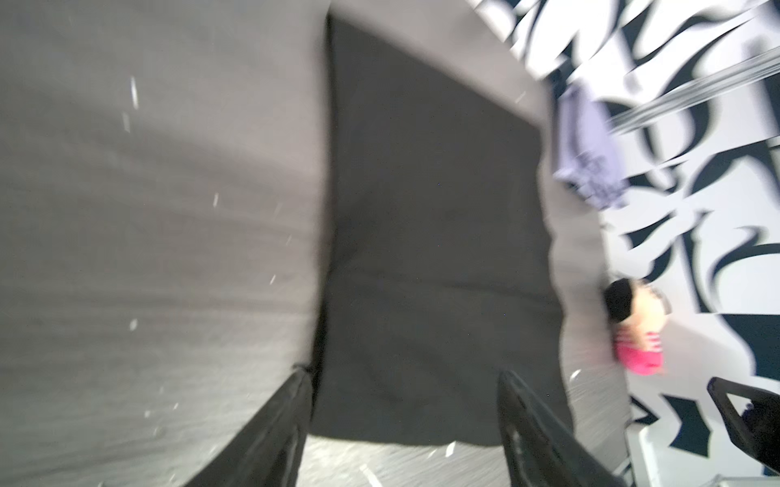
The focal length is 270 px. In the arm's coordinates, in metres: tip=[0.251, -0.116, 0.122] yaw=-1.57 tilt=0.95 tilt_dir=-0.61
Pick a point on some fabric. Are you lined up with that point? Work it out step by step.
Fabric: at (443, 307)
Spot straight below the gripper: (286, 353)
Error right in the picture ≈ 0.153 m
Error up in the picture ≈ 0.029 m
Picture right, in the arm's axes = (cos(yaw), sin(yaw)) = (cos(-1.57), sin(-1.57)) = (0.001, -1.000)
Picture up, in the arm's axes = (-sin(yaw), cos(yaw)) = (1.000, 0.001)
Move = error right * picture right + error up * picture up = 0.153 * (0.001, -1.000) + 0.029 * (1.000, 0.001) = (0.029, -0.153) m
New position = tip + move = (0.251, -0.116) + (0.029, -0.153) = (0.280, -0.269) m
Length of the move = sqrt(0.029^2 + (-0.153)^2) = 0.156 m
Lined up (within 0.02 m)? 0.156 >= 0.02, so no
